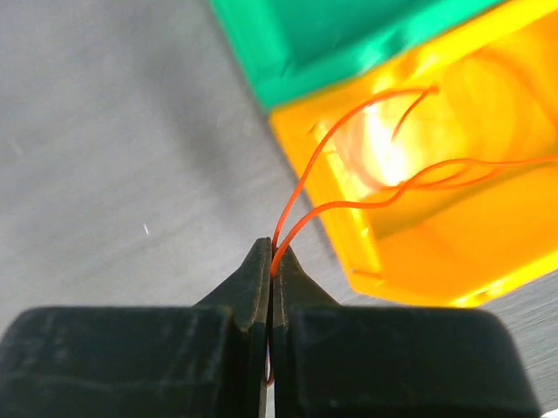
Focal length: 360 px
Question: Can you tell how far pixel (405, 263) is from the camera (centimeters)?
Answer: 20.4 centimeters

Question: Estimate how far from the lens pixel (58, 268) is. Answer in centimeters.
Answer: 24.2 centimeters

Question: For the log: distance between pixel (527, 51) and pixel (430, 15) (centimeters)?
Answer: 11.6 centimeters

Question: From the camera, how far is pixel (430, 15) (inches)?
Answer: 5.0 inches

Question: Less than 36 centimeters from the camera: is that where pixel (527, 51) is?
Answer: yes

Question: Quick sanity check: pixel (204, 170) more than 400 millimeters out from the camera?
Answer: no

